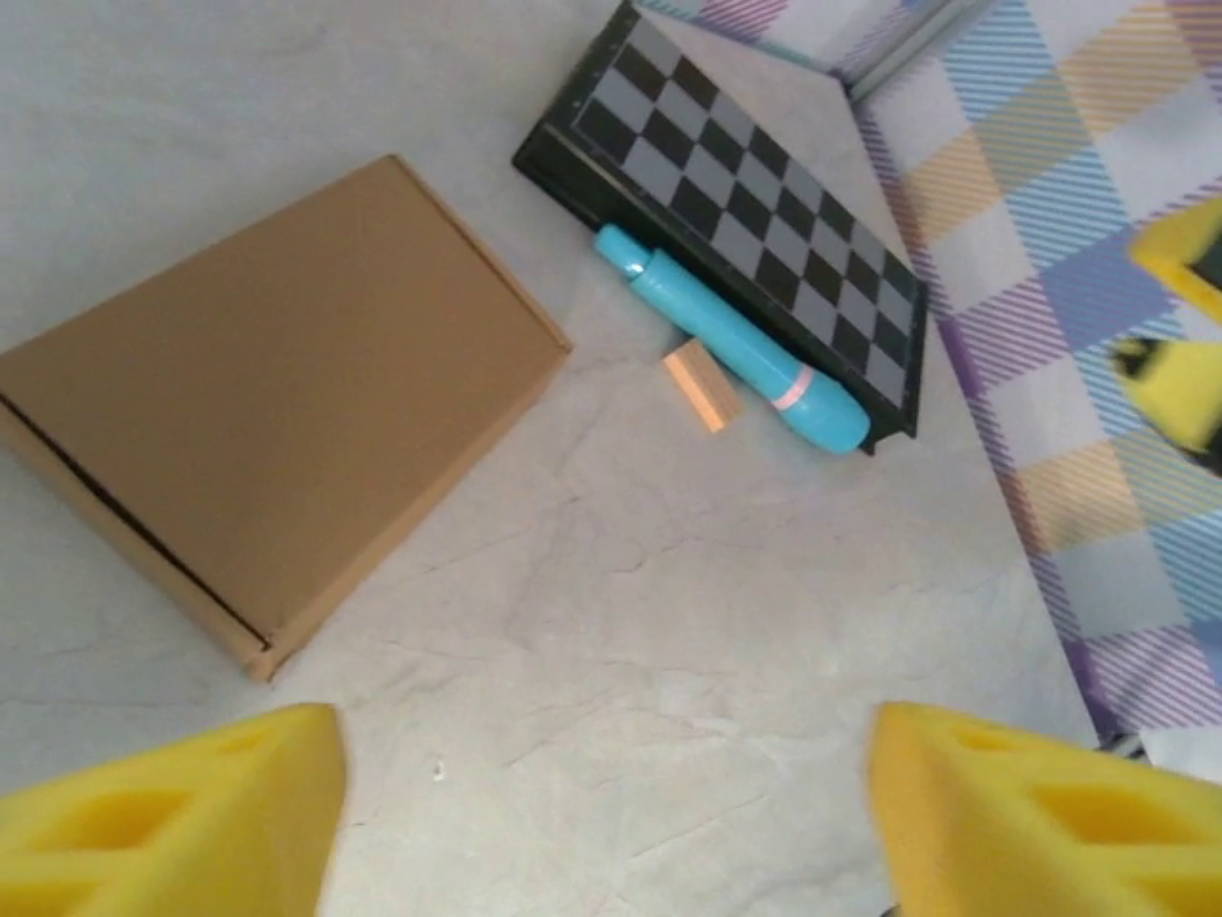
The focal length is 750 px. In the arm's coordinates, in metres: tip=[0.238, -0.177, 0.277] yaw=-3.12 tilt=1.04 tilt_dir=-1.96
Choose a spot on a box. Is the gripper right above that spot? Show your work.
Box: at (260, 415)
Where the gripper would land: (224, 806)
Gap right in the picture: about -0.022 m (measured parallel to the ground, though from here the point appears right of the landing spot)
Gap up in the picture: about 0.143 m
Picture right, in the arm's axes = (cos(yaw), sin(yaw)) = (cos(-3.12), sin(-3.12)) = (-1.000, -0.022)
Picture up, in the arm's axes = (-sin(yaw), cos(yaw)) = (0.022, -1.000)
Move = gap right * picture right + gap up * picture up = -0.022 * (-1.000, -0.022) + 0.143 * (0.022, -1.000) = (0.025, -0.143) m
Target = tip + move = (0.238, -0.177) + (0.025, -0.143) = (0.263, -0.320) m
Length of the move = sqrt(0.025^2 + (-0.143)^2) = 0.145 m
Lined up (within 0.02 m)? 0.145 >= 0.02, so no
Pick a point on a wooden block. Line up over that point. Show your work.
Wooden block: at (701, 381)
Where the gripper would land: (224, 806)
Gap right in the picture: about 0.239 m
Gap up in the picture: about 0.259 m
Picture right, in the arm's axes = (cos(yaw), sin(yaw)) = (cos(-3.12), sin(-3.12)) = (-1.000, -0.022)
Picture up, in the arm's axes = (-sin(yaw), cos(yaw)) = (0.022, -1.000)
Move = gap right * picture right + gap up * picture up = 0.239 * (-1.000, -0.022) + 0.259 * (0.022, -1.000) = (-0.233, -0.264) m
Target = tip + move = (0.238, -0.177) + (-0.233, -0.264) = (0.005, -0.441) m
Length of the move = sqrt((-0.233)^2 + (-0.264)^2) = 0.352 m
Lined up before moving (within 0.02 m)? 0.352 >= 0.02, so no
